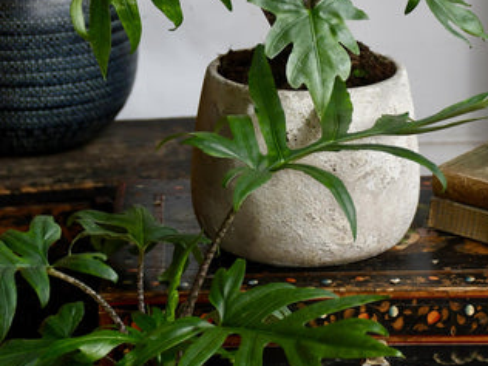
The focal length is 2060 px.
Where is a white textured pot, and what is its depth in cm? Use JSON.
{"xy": [298, 196], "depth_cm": 152.1}
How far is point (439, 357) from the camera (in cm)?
153.2
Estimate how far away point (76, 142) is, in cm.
199.6
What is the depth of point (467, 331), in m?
1.528
